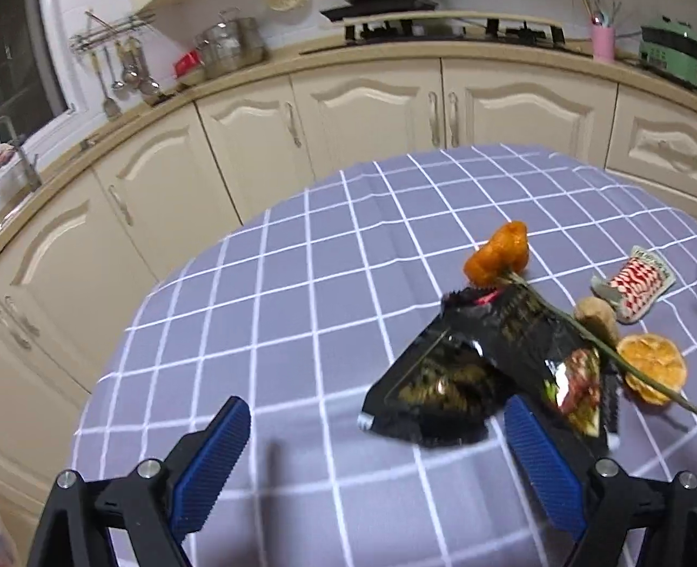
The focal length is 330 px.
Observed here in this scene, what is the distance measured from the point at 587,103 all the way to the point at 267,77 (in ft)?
2.701

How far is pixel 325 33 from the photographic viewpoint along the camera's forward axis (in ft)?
3.653

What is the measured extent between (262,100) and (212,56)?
1.849ft

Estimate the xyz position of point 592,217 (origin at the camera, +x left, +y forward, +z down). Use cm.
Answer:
(-17.7, 19.3, -5.3)

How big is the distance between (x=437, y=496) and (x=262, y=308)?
13.6 cm

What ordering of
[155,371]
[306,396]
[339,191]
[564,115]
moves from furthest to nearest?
[564,115], [339,191], [155,371], [306,396]

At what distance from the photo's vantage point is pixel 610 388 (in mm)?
104

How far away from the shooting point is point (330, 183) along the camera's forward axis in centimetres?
28.4

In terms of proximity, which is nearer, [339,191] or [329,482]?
[329,482]

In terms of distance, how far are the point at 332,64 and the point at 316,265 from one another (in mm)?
747

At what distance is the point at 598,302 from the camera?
0.398 ft

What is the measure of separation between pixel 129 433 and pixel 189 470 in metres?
0.114

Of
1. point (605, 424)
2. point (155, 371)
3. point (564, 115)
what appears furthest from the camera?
point (564, 115)

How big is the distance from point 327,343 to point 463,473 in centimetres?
8.9

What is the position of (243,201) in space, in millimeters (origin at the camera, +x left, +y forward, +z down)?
(396, 1186, -310)

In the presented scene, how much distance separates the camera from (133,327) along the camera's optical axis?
7.99 inches

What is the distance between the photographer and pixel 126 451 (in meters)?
0.133

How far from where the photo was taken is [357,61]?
26.98 inches

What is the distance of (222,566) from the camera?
89 millimetres

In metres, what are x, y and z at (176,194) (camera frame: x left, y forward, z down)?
(0.573, 0.970, -0.300)

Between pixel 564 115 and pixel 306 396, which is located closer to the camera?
pixel 306 396

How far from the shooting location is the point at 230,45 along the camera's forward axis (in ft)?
3.405
